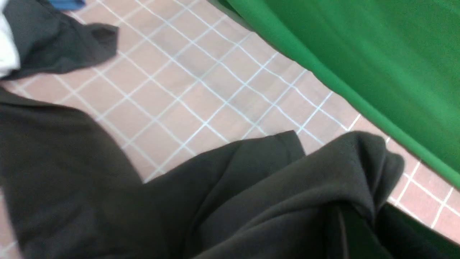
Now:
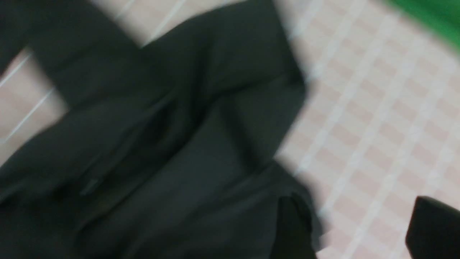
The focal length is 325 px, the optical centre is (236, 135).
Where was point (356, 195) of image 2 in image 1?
out of view
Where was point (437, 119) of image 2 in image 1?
out of view
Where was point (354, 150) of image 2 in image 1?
out of view
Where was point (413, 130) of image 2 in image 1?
out of view
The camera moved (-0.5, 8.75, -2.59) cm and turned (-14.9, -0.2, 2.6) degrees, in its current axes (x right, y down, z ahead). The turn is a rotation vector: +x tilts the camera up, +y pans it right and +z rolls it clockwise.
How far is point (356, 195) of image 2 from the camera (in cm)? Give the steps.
In image 1: out of view, so can't triangulate
Estimated depth ≈ 38.3 cm
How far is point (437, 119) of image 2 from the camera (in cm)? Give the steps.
In image 1: out of view, so can't triangulate
Estimated depth ≈ 41.1 cm
